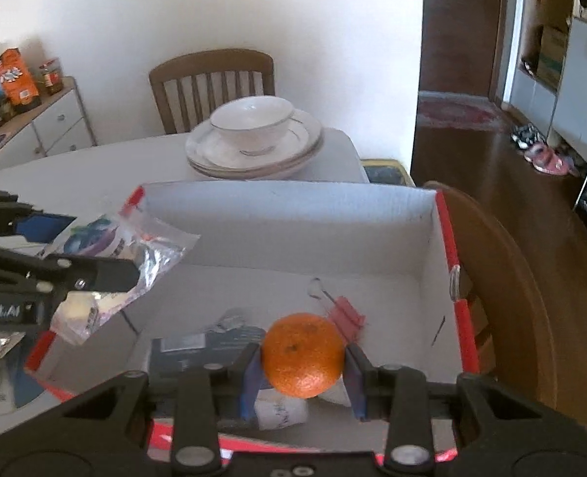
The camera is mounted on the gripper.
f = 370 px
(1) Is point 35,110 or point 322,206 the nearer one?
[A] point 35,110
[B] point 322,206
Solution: [B] point 322,206
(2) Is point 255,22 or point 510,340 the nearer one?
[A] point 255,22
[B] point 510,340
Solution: [B] point 510,340
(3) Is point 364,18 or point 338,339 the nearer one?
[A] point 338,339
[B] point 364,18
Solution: [A] point 338,339
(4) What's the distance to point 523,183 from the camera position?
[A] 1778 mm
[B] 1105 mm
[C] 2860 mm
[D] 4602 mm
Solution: [A] 1778 mm
